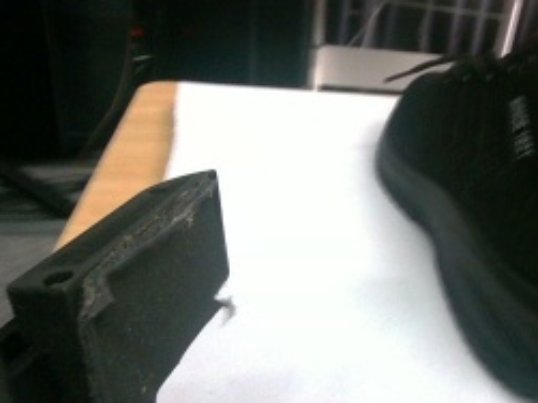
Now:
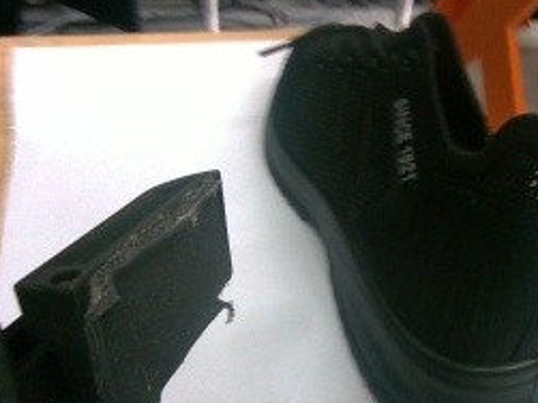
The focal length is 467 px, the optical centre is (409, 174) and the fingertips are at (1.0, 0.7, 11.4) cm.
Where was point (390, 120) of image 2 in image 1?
[507, 115]
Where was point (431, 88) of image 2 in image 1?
out of view
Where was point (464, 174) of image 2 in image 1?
out of view
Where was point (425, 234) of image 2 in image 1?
out of view
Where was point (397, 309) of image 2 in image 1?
[512, 265]
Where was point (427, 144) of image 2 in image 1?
out of view
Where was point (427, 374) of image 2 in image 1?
out of view
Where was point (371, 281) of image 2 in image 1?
[485, 247]
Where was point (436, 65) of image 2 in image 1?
out of view
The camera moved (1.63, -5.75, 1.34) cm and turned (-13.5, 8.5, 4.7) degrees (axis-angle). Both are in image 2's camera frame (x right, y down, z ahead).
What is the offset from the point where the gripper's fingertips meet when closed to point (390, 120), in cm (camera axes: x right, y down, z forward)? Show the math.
In image 1: (507, 115)
Lens distortion: small
Corrected for the turn = (507, 115) rotated by (13.5, -8.5, -4.7) degrees = (430, -6)
Parallax in y = -6 − 120 = -126 px
Pixels from centre = -6 − 174 = -180 px
Depth = (focal length × move down − pixels from centre × move ahead) / parallax = (467 × (-5.75) − (-180) × 1.34) / (-126) = (-2685.25 − (-241.2)) / (-126) = -2444.05 / (-126) = 19.4 cm
Right of the camera = (x − centre x) × depth / focal length = (390 − 409) × 19.4 / 467 = -0.8 cm
Down from the camera = (y − centre y) × depth / focal length = (120 − 174) × 19.4 / 467 = -2.2 cm
From the fingertips = (right, down, depth) − fingertips = (-0.8, -2.2, 19.4) − (1.0, 0.7, 11.4) = (-1.8, -2.9, 8.0) cm
Between the fingers? no
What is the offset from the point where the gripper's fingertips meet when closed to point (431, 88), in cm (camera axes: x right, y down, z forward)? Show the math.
In image 1: out of view, so can't triangulate
Depth ≈ 18.7 cm
Right of the camera = (x − centre x) × depth / focal length = (431 − 409) × 18.7 / 467 = 0.9 cm
Down from the camera = (y − centre y) × depth / focal length = (88 − 174) × 18.7 / 467 = -3.4 cm
From the fingertips = (right, down, depth) − fingertips = (0.9, -3.4, 18.7) − (1.0, 0.7, 11.4) = (-0.1, -4.1, 7.3) cm
Between the fingers? no
